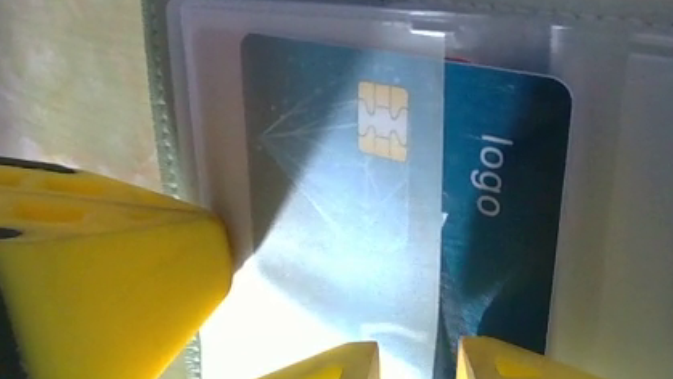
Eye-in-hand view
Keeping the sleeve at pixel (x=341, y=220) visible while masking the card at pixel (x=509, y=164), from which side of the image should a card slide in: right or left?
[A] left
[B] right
[B] right
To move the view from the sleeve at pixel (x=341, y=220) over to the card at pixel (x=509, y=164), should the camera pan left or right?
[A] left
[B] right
[B] right
